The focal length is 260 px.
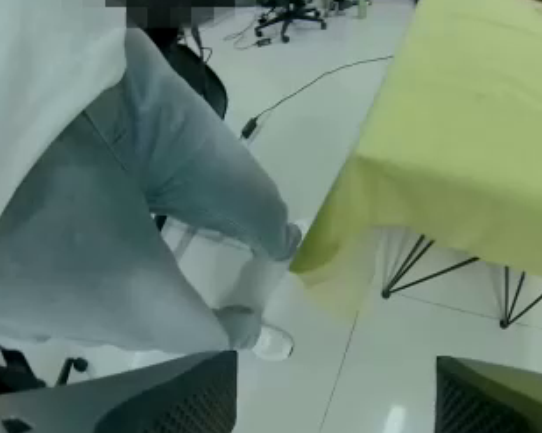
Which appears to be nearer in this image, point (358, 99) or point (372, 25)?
point (358, 99)

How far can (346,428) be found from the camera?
1167mm

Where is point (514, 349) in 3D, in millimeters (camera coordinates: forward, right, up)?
(1004, 1346, -772)

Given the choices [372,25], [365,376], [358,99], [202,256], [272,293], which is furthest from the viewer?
[372,25]

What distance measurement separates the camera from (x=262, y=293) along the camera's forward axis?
1661mm

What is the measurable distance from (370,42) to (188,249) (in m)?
2.877

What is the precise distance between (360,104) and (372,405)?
2319 mm

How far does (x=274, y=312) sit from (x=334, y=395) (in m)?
0.594

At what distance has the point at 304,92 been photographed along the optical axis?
97.72 inches

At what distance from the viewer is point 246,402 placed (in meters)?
1.395

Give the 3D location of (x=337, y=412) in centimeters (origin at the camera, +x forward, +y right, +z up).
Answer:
(122.0, 31.6, -108.0)

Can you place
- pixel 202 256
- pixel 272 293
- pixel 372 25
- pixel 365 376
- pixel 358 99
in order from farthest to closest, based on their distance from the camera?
pixel 372 25 → pixel 358 99 → pixel 202 256 → pixel 272 293 → pixel 365 376

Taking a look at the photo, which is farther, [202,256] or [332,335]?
[202,256]

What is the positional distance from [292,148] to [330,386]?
5.819 ft

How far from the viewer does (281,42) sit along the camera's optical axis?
3059mm

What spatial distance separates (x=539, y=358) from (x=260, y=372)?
1.675 m

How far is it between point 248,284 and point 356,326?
2.408ft

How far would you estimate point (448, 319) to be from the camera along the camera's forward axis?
1.225 metres

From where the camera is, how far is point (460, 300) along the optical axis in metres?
1.241

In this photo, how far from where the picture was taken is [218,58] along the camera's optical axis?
3.290m

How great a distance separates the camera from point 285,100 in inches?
98.51

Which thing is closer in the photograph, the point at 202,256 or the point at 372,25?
the point at 202,256

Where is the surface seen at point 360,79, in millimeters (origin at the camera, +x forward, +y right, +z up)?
(2360, 819, 1359)
